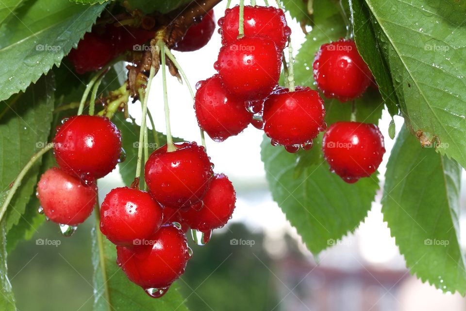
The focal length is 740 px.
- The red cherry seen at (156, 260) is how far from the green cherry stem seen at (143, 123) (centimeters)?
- Estimated: 4 centimeters.
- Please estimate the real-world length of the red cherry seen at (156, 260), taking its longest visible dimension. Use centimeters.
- Somewhere around 2 centimeters.
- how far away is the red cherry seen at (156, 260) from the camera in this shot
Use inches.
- 9 inches or so.
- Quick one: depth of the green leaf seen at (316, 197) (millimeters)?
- Estimated at 300 millimeters.
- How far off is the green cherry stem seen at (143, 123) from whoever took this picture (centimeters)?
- Looks like 21 centimeters.
